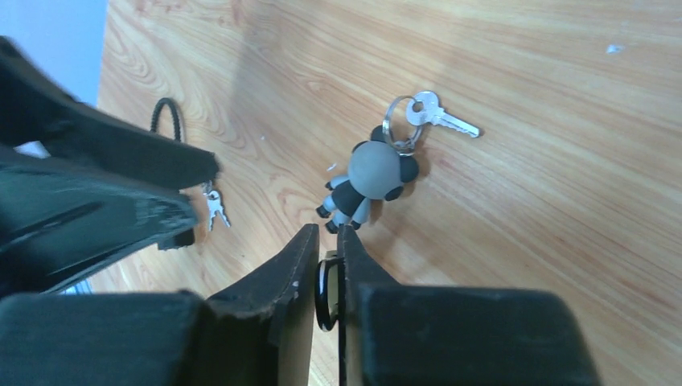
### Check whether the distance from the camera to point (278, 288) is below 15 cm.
yes

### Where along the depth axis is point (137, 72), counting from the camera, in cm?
36.8 cm

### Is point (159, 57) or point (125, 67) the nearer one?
point (159, 57)

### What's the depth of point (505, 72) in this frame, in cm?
12.9 cm

